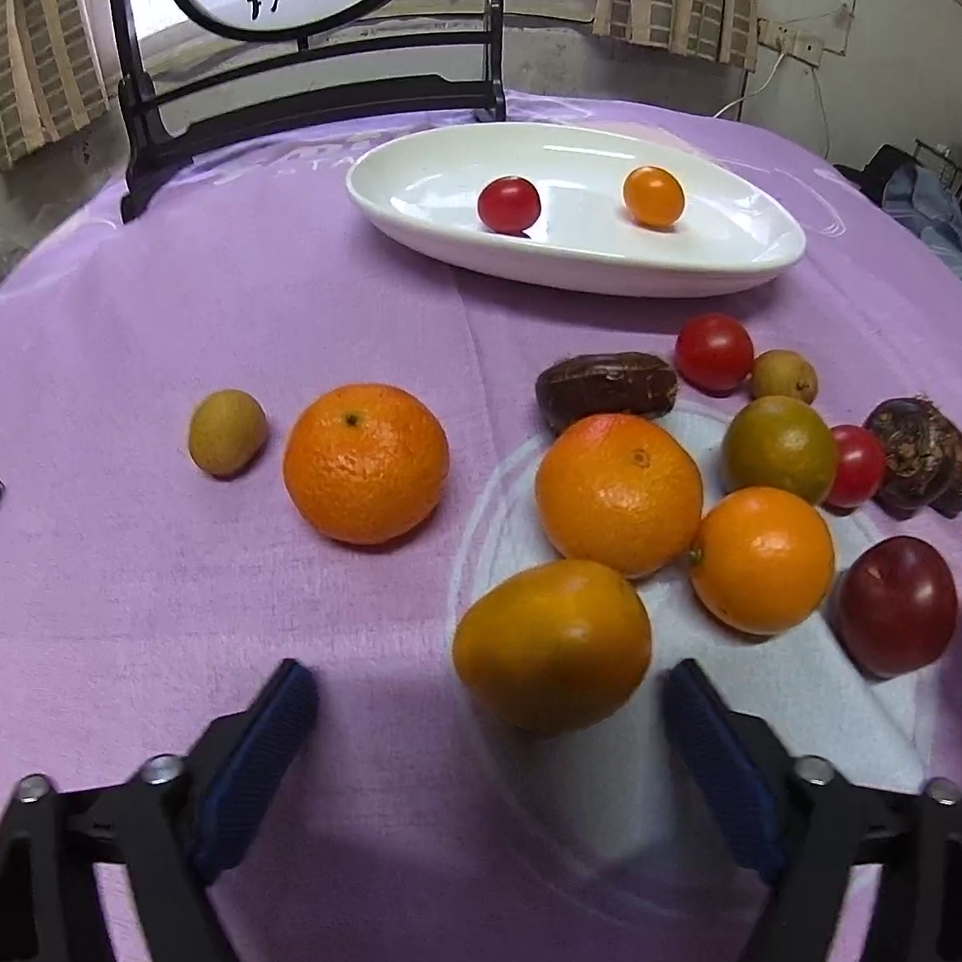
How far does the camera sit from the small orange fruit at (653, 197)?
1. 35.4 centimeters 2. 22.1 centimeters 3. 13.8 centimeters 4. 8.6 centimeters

2

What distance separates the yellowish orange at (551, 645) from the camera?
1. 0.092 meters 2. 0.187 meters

1

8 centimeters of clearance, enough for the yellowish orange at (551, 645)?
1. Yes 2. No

1

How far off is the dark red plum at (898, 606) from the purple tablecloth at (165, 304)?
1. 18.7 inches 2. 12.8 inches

2

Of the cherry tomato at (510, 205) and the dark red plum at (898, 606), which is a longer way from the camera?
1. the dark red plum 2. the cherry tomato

2

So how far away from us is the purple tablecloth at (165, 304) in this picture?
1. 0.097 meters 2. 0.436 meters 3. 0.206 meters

3

